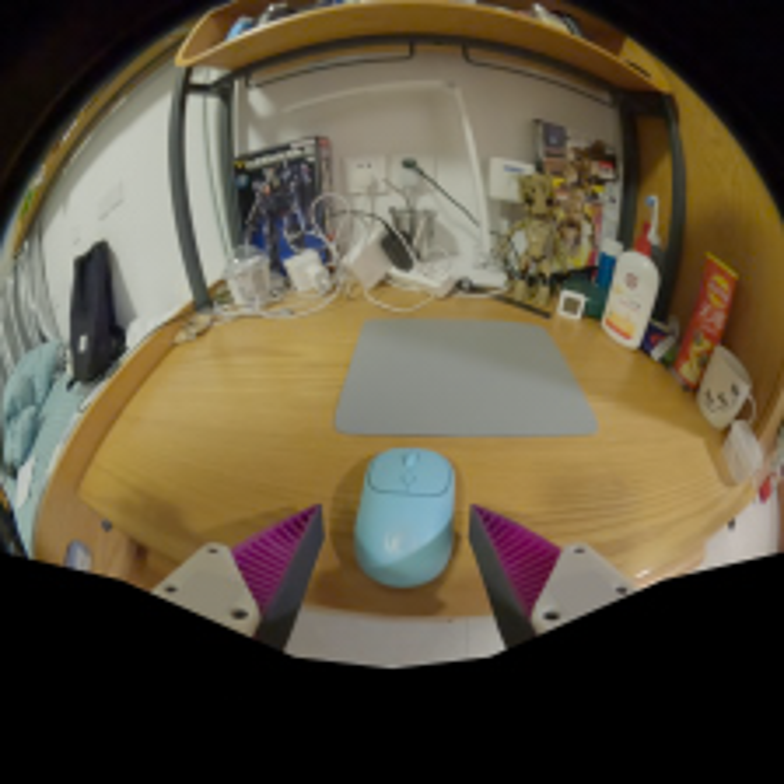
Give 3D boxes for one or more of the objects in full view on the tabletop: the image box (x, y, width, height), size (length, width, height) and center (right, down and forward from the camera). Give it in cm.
light blue computer mouse: [354, 448, 101, 140]; [9.9, 6.1, 3.5]; [1.0, 8.2, 19.2] cm

